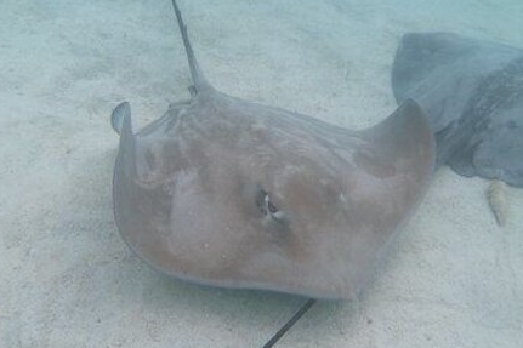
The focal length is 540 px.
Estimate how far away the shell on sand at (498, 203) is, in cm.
418.8
